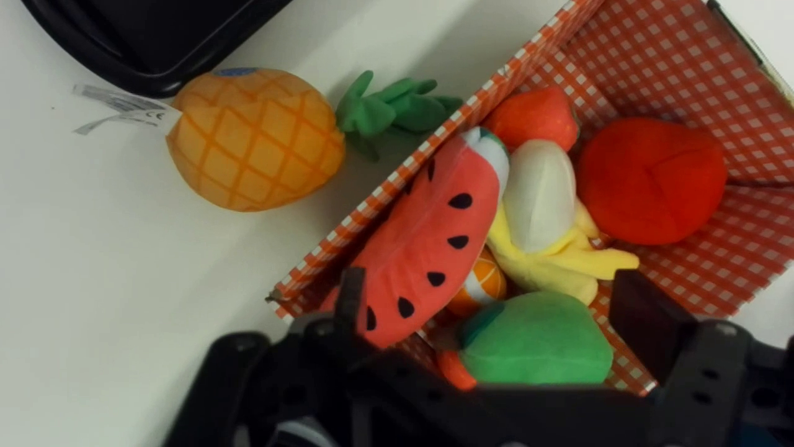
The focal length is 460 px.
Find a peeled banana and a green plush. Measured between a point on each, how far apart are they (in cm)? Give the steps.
Peeled banana: at (540, 193), depth ≈ 23.8 cm
Green plush: at (540, 341), depth ≈ 24.0 cm
Gap across the image ≈ 7.8 cm
Depth gap = 24.0 - 23.8 = 0.2 cm
Straight-line distance = √(gap across the image² + depth gap²) = √(7.8² + 0.2²) = 7.8 cm
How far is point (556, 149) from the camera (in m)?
0.242
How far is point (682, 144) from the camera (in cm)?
24.9
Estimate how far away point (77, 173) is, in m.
0.308
